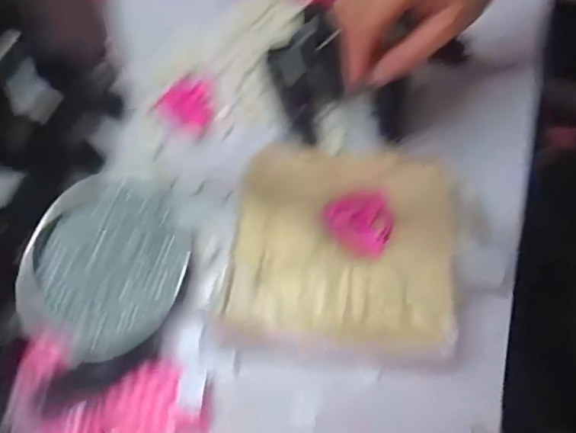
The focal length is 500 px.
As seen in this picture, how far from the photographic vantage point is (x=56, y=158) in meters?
0.461

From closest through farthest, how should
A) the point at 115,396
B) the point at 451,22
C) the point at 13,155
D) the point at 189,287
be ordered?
the point at 451,22 → the point at 115,396 → the point at 189,287 → the point at 13,155

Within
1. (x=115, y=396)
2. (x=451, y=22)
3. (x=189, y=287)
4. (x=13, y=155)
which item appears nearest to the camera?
(x=451, y=22)

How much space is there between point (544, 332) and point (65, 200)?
43.3 cm

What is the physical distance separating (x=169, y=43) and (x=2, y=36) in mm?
192

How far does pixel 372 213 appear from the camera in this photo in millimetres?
405

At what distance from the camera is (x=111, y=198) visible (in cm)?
44.0

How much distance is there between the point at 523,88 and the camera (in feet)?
1.498

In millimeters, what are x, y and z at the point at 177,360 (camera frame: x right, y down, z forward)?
(-86, 111, 385)

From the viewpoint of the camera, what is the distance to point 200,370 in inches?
15.09

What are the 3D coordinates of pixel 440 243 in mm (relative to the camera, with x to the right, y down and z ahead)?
(120, 21, 390)

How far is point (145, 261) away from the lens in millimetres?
424

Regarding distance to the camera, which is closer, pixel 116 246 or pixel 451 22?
pixel 451 22

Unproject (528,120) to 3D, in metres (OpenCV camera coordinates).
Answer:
(0.216, -0.086, 0.448)

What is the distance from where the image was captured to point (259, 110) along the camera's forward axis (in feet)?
1.541

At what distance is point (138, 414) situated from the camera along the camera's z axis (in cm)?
36.5

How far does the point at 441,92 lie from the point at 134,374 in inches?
14.05

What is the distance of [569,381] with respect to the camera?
407 millimetres

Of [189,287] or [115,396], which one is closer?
[115,396]

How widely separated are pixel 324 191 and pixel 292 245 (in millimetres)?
53

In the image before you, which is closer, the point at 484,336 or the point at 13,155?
the point at 484,336

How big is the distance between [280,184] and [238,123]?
87 mm

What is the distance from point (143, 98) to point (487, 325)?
36.6 centimetres
